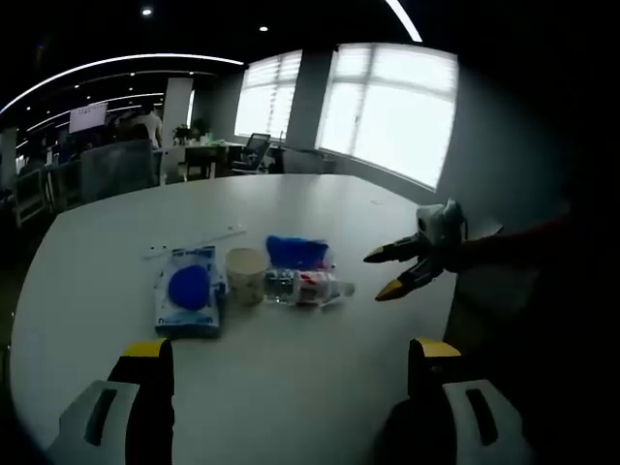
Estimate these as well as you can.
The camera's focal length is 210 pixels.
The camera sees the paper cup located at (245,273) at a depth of 313 mm.
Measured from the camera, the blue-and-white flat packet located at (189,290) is 328 mm away.
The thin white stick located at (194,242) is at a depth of 476 mm.
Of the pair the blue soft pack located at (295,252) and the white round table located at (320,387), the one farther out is the blue soft pack.
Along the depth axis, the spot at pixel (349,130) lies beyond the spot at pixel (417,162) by 494 mm.
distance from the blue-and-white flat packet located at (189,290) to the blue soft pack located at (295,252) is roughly 222 mm
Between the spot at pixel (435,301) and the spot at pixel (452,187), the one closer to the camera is the spot at pixel (435,301).
